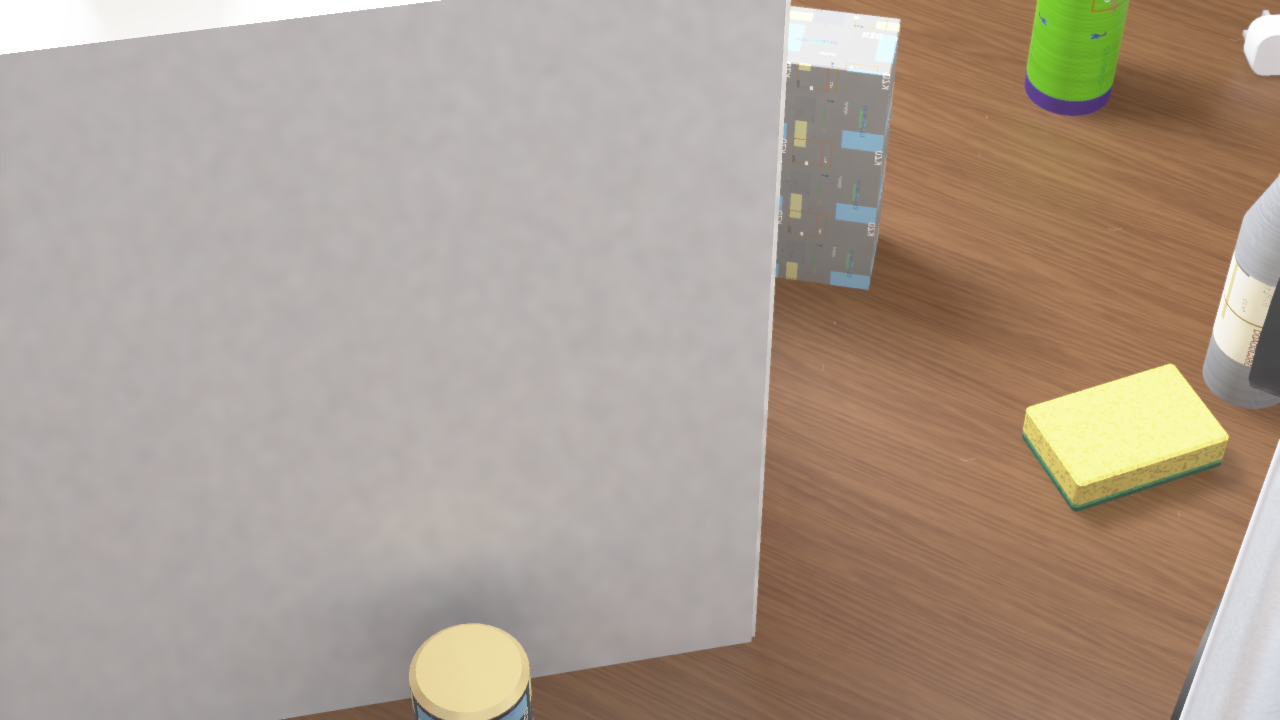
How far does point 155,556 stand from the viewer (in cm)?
116.1

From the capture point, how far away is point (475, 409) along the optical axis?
1127 millimetres

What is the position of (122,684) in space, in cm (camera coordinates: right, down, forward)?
(-29.9, 18.8, 123.6)

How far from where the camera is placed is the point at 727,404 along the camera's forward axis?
1163 mm

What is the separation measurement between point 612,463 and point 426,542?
11.5cm

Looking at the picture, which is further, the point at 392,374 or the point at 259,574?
the point at 259,574

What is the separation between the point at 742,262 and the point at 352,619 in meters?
0.330

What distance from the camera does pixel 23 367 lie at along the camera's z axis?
1042 millimetres

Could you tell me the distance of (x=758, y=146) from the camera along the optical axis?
103.2 centimetres

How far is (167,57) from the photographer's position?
92.7 cm

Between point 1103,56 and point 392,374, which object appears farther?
point 1103,56

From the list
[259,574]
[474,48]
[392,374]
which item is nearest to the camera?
[474,48]

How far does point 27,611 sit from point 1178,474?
73.4cm

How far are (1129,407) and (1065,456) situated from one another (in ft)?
0.212

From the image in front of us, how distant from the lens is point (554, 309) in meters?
1.085

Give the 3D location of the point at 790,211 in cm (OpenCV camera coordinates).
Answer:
(10.6, -10.4, 150.0)

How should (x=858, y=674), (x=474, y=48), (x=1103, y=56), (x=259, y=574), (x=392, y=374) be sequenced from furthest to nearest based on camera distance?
(x=1103, y=56)
(x=858, y=674)
(x=259, y=574)
(x=392, y=374)
(x=474, y=48)

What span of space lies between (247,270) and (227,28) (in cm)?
14.4

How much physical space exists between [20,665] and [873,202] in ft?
2.112

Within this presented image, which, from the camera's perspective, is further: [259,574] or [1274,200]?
[1274,200]

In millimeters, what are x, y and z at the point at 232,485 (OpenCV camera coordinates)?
(-216, 66, 1132)

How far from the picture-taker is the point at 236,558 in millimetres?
1176

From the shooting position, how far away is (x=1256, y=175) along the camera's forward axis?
63.91 inches
